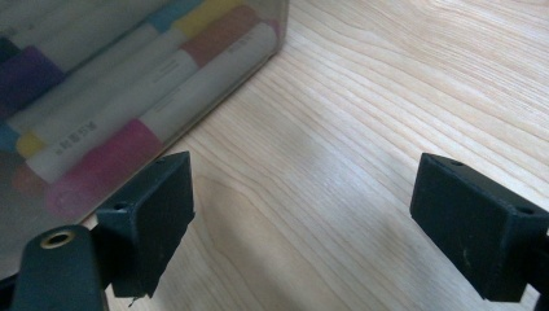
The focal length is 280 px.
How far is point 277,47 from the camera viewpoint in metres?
0.15

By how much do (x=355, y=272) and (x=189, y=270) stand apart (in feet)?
0.20

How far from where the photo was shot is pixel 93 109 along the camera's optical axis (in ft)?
0.39

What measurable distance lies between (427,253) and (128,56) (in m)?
0.15

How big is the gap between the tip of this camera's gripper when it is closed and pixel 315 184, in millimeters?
14

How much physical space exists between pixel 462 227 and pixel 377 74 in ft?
0.33

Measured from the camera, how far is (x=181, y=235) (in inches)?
3.36

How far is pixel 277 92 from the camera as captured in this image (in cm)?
14.8

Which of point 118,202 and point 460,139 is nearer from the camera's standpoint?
point 118,202

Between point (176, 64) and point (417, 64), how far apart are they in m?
0.13

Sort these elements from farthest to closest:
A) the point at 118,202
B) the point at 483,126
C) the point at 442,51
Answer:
the point at 442,51
the point at 483,126
the point at 118,202

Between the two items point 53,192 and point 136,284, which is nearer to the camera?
point 136,284

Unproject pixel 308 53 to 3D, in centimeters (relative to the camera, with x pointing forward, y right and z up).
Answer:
(16.1, 2.0, 5.8)

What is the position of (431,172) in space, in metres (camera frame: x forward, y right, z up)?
(0.082, 0.046, -0.005)

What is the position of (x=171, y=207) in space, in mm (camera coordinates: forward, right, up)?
(79, -29, -15)

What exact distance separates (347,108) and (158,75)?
0.09 m

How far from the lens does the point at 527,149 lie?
124 mm

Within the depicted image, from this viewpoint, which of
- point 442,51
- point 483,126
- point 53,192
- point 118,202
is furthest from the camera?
point 442,51

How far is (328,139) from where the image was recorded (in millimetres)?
132

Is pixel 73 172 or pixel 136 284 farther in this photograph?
pixel 73 172

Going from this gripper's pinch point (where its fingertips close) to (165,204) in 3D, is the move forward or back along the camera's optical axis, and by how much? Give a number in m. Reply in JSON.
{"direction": "back", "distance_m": 0.037}

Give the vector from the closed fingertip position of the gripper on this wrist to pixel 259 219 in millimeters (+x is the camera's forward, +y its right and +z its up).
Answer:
(3, -15, -20)

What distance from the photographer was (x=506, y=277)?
6.3 cm

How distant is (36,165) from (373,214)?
5.19 inches

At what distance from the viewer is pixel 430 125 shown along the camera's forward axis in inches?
5.23

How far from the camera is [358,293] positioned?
100 millimetres

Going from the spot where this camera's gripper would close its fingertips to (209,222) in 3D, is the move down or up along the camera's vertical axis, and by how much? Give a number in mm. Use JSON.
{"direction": "down", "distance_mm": 21}
